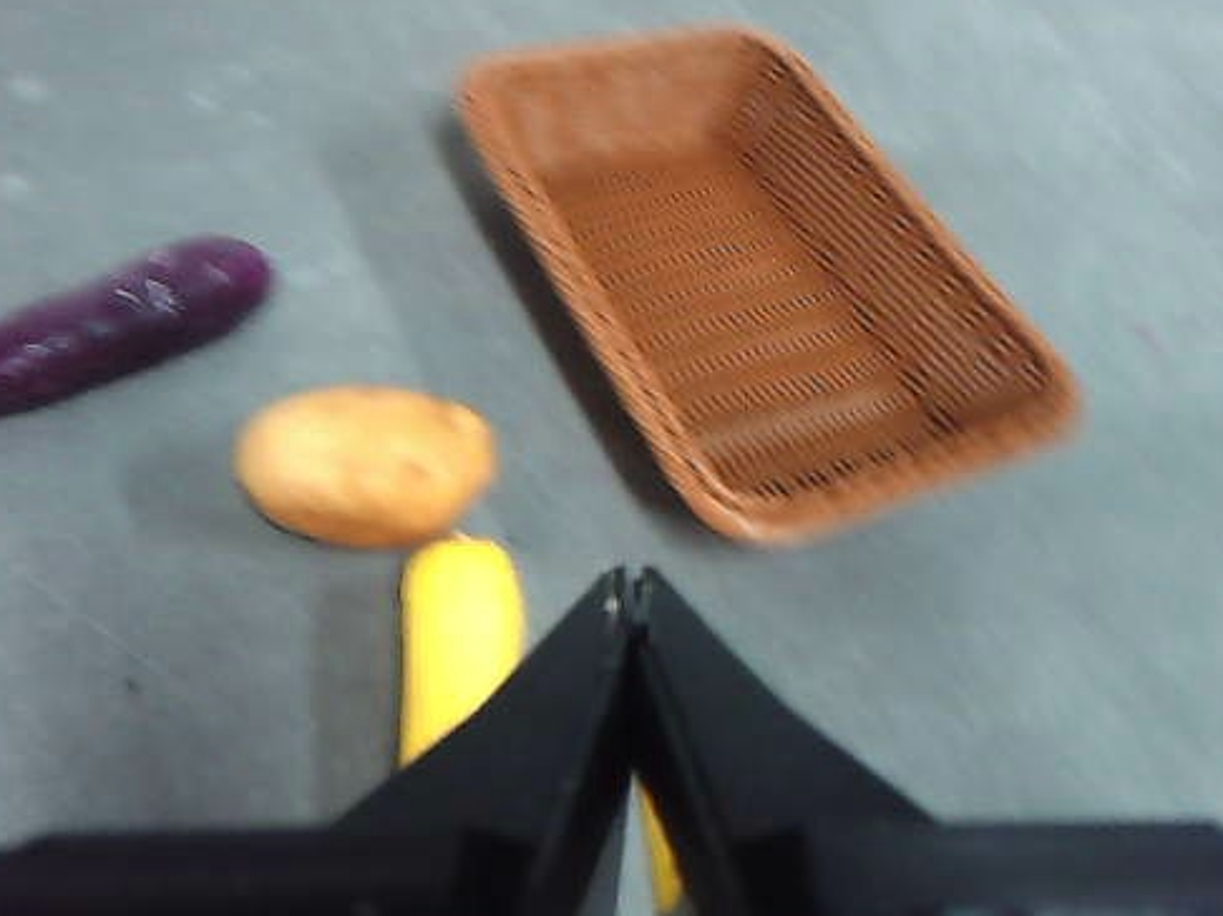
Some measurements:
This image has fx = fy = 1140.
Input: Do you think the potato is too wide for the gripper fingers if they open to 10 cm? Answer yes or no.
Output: no
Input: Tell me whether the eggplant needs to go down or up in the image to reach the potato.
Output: down
